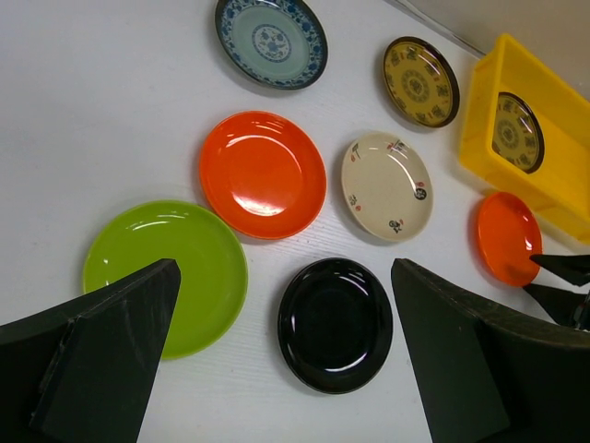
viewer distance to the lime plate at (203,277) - 366 mm.
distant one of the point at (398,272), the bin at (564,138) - The bin at (564,138).
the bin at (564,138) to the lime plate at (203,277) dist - 750 mm.
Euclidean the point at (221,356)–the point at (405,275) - 281 mm.
